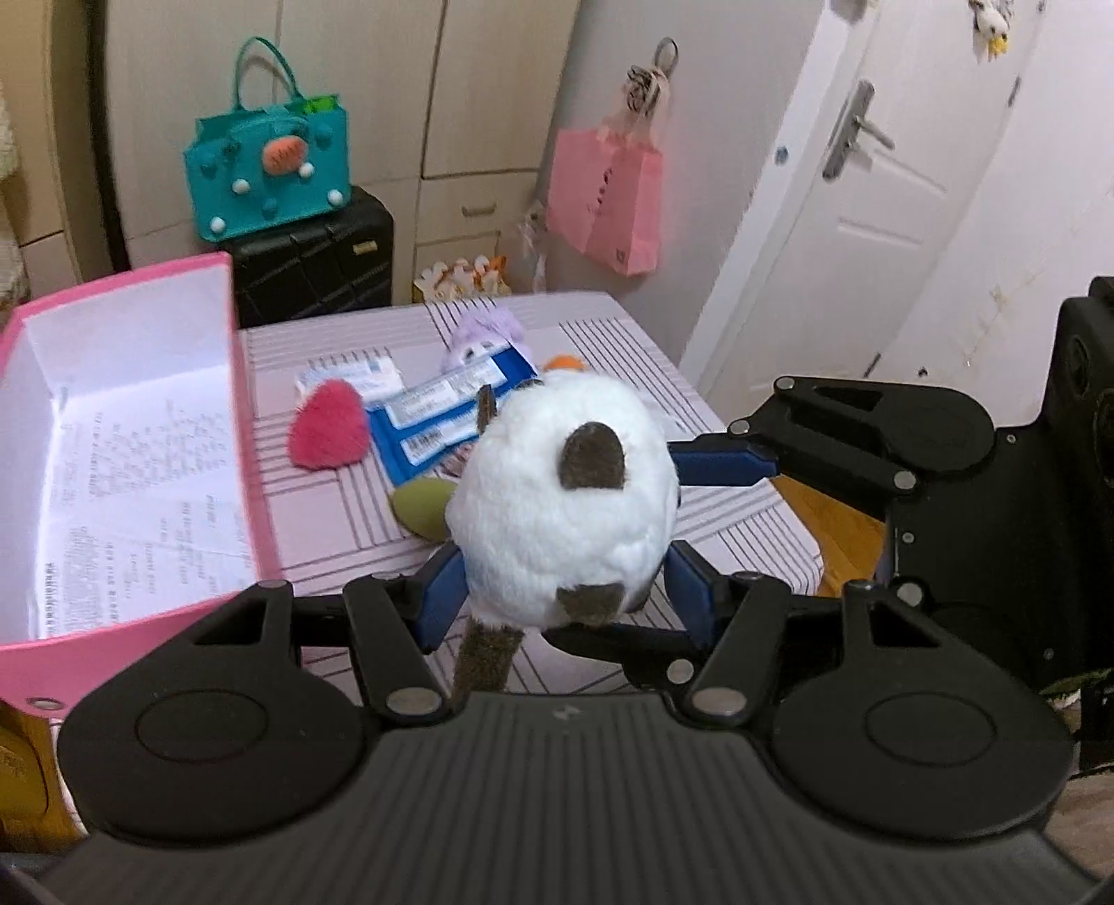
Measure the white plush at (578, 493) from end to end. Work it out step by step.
Real size ≈ 6.3 cm
Opposite edges: (447, 522), (675, 473)
Size in pixels = √((675 - 447)² + (522 - 473)²) = 233 px
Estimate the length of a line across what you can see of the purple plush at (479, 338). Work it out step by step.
Real size ≈ 6.4 cm
Opposite edges: (449, 342), (524, 333)
Size in pixels = √((524 - 449)² + (342 - 333)²) = 76 px
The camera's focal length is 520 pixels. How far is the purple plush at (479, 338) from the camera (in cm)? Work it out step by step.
Depth = focal length × real size / size in pixels = 520 × 6.4 / 76 = 43.8 cm
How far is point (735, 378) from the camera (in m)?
1.171
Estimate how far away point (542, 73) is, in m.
1.027
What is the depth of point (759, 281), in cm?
94.9
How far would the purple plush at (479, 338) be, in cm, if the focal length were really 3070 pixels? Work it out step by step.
Depth = focal length × real size / size in pixels = 3070 × 6.4 / 76 = 258.5 cm
